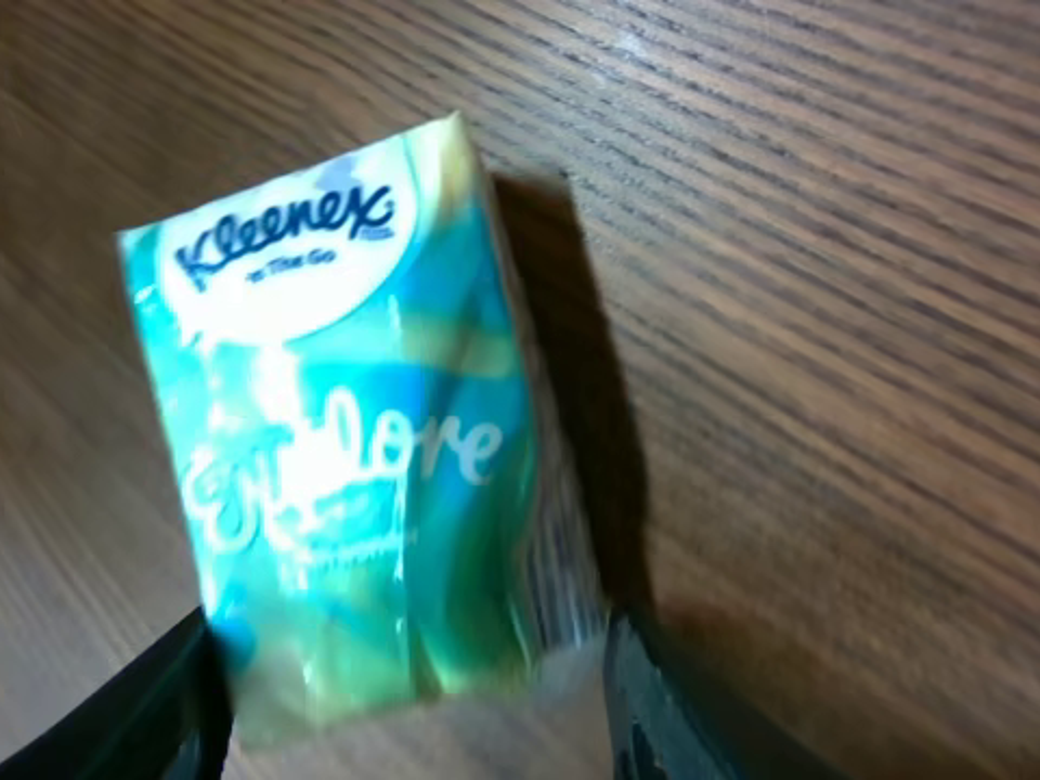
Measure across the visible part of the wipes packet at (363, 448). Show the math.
Physical size ≈ 6.5 cm
Edges: (292, 175), (429, 698)
Size in the image = √((429 − 292)² + (698 − 175)²) = 541 px
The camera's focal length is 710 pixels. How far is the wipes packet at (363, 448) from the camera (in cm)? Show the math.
Depth = focal length × physical size / size in the image = 710 × 6.5 / 541 = 8.5 cm
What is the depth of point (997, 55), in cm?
7.6
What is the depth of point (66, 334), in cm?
18.0
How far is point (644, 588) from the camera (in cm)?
10.4
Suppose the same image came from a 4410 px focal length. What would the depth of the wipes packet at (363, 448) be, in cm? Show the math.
Depth = focal length × physical size / size in the image = 4410 × 6.5 / 541 = 53.0 cm
